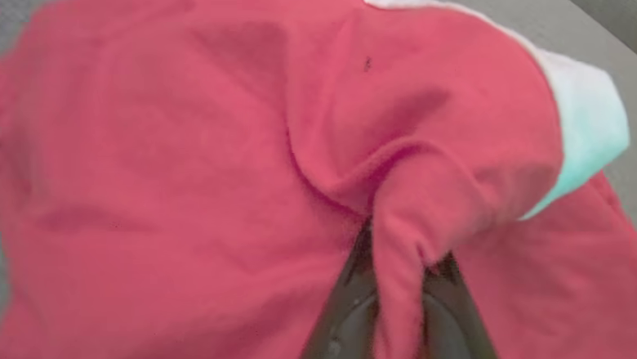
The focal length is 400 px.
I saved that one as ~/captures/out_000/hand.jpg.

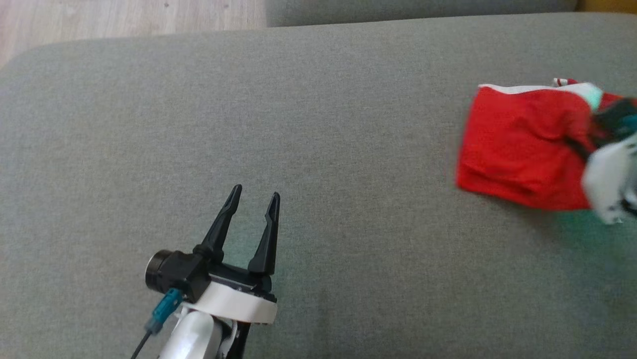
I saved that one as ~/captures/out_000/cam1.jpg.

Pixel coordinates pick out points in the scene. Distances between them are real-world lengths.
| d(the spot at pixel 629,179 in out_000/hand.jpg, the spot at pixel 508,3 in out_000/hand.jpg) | 134 mm |
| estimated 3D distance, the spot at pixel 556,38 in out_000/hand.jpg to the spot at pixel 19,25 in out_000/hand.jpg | 274 mm |
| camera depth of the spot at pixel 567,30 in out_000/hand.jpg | 248 mm |
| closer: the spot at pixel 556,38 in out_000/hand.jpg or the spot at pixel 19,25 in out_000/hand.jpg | the spot at pixel 19,25 in out_000/hand.jpg |
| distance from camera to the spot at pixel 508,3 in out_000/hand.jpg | 242 mm |
